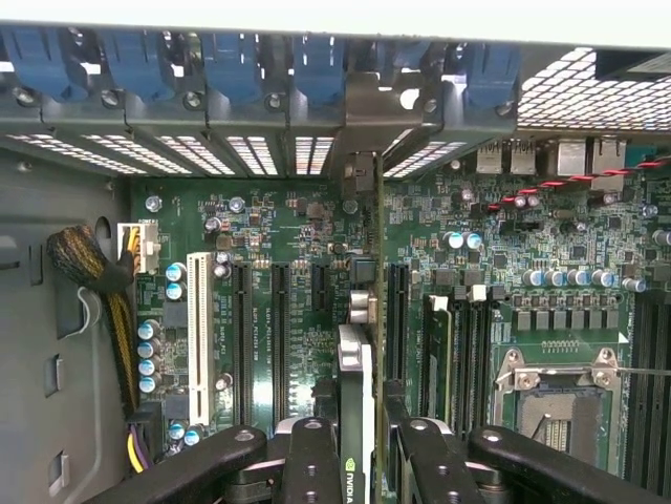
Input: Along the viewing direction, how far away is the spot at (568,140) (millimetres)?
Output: The camera is 195 millimetres from the spot at (568,140).
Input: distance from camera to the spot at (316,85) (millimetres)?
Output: Looks like 98 millimetres.
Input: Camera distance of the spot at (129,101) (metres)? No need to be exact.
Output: It's about 0.10 metres away.
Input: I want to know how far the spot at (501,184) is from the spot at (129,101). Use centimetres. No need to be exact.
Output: It's about 19 centimetres.
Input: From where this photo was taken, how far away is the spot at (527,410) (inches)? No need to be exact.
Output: I'd say 9 inches.
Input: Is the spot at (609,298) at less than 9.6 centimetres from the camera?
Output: No
